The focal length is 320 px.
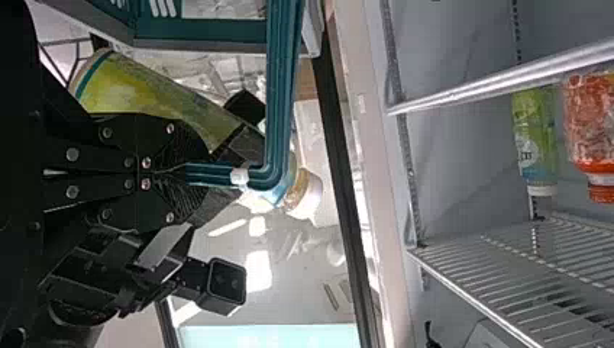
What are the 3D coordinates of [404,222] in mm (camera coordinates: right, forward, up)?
(200, 643, -102)

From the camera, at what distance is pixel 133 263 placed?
0.786ft

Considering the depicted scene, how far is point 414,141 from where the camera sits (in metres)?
0.63

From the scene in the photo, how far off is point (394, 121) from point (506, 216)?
33.0 centimetres

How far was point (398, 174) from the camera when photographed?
63.4 centimetres

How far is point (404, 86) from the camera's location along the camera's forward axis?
2.031ft

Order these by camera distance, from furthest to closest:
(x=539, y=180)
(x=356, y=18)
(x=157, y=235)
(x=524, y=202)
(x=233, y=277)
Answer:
(x=524, y=202) > (x=356, y=18) > (x=539, y=180) > (x=233, y=277) > (x=157, y=235)

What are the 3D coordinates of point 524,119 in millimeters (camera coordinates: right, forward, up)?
(349, 499, 85)

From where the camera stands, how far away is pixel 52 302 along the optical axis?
0.30 metres

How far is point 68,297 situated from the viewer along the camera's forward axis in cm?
29.8

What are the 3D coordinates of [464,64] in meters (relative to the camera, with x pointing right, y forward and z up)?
(0.319, 0.635, 0.220)

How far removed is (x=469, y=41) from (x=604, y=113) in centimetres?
42.2

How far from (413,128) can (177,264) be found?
0.52 metres

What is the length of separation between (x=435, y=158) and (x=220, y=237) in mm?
509

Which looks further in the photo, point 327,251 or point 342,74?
point 327,251

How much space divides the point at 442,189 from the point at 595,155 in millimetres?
366

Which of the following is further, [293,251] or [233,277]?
[293,251]

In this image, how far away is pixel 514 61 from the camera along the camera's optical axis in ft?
2.13

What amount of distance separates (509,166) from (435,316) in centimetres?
36.0

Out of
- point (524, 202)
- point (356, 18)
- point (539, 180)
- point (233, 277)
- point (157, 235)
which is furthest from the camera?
point (524, 202)

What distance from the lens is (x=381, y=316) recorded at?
0.67m

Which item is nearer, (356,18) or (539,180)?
(539,180)

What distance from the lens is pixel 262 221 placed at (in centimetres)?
73.2
